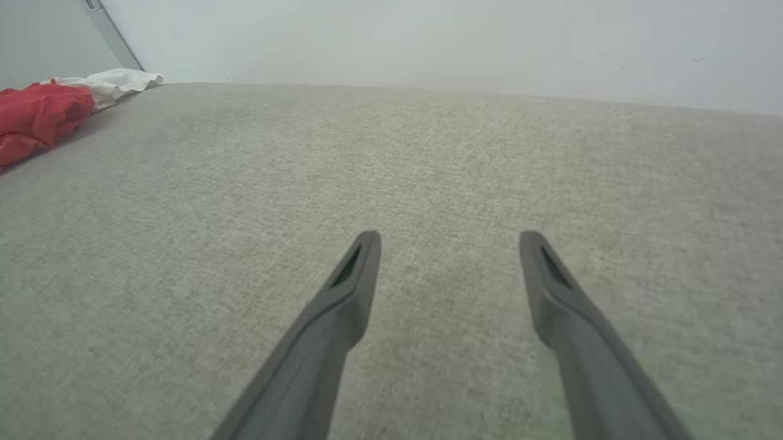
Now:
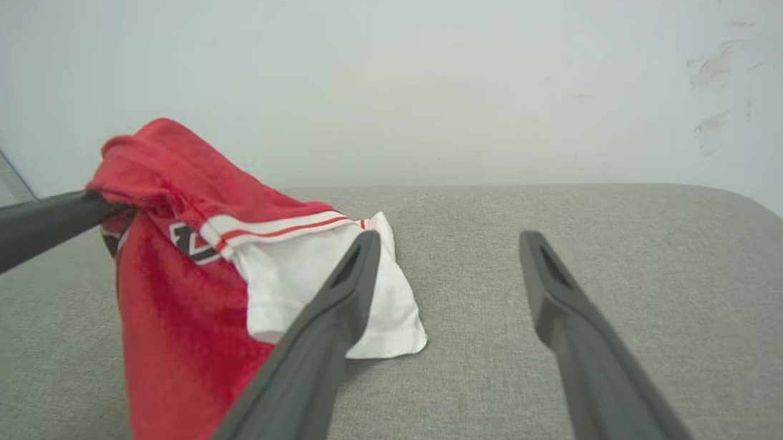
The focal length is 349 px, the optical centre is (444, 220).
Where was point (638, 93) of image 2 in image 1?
out of view
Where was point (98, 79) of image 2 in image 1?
out of view
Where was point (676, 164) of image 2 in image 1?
out of view
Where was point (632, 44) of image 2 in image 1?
out of view
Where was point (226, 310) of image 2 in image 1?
out of view
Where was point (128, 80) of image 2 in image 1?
out of view
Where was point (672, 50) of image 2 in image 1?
out of view
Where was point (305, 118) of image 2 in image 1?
out of view
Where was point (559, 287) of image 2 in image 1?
on the gripper
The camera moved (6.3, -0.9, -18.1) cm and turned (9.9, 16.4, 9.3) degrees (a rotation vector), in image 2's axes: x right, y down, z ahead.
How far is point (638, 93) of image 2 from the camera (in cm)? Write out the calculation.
Same point in image 1: out of view, so can't triangulate
Depth by eye ≈ 52.5 cm
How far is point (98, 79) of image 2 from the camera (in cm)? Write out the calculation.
Same point in image 1: out of view, so can't triangulate
Depth by eye ≈ 58.9 cm
